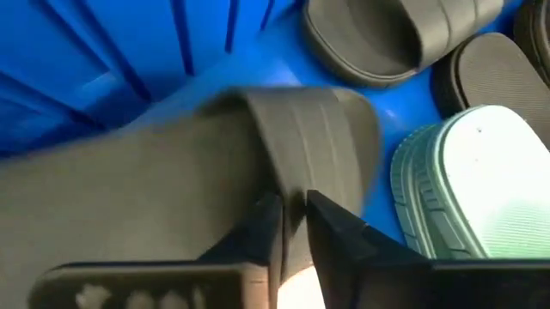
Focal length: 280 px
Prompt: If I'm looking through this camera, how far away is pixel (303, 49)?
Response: 8 inches

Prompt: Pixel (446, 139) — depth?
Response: 6 inches

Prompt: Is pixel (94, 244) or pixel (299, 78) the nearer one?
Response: Pixel (94, 244)

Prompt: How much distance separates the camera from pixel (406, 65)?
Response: 8 inches

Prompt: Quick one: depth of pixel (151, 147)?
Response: 6 inches

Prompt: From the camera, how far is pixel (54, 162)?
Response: 5 inches

